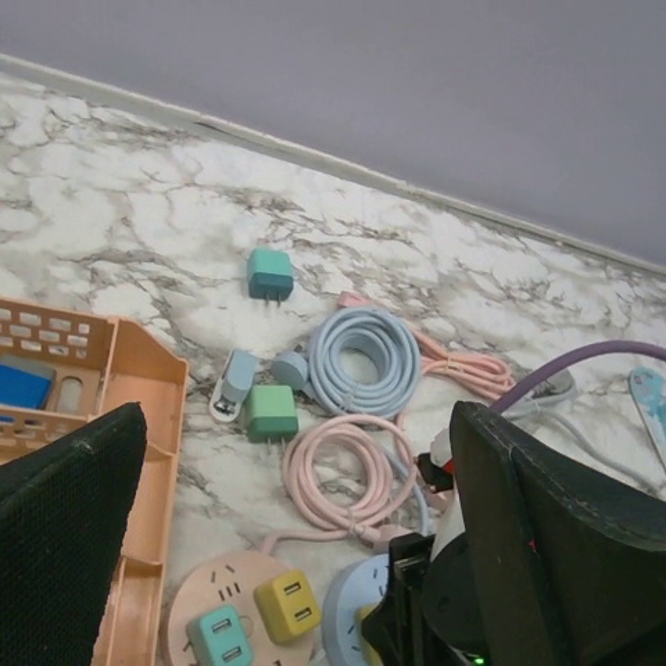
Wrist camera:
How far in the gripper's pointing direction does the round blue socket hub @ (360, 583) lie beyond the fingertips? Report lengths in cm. Around 7.5 cm to go.
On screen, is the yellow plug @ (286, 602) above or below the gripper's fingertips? In the image, the yellow plug @ (286, 602) is below the gripper's fingertips.
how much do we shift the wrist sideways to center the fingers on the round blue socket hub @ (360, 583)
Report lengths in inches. Something like 1.3 in right.
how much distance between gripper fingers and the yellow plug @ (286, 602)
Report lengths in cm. 30.0 cm, roughly.
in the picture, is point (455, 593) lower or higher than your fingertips In the picture, point (455, 593) appears lower than the fingertips.
